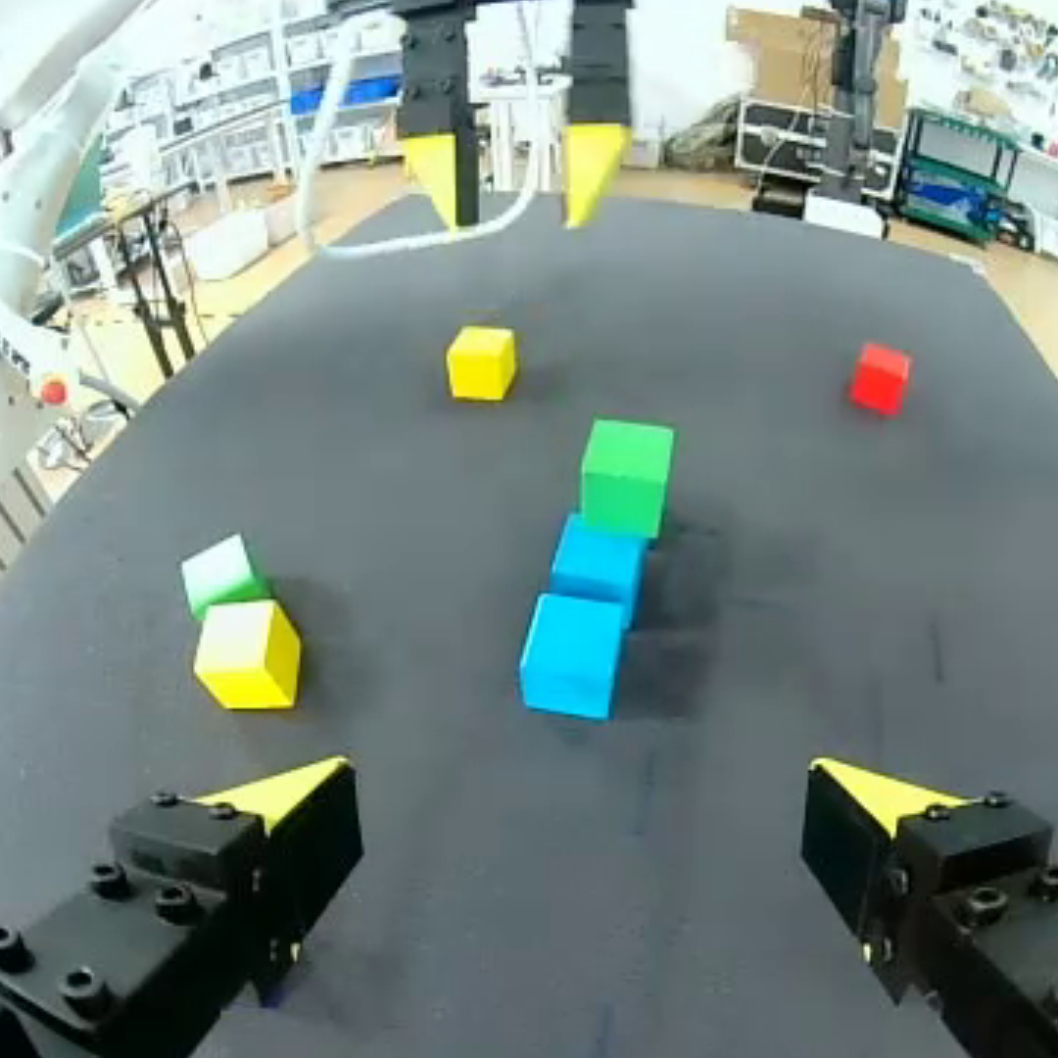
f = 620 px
If this photo were flipped left to right, would the yellow cube at (248, 659) appear to the left or right of the green cube at (627, 454)?
1. left
2. right
2
To tow the yellow cube at (248, 659) farther from the green cube at (627, 454), which way should the robot drag it, left or right?
1. left
2. right
1
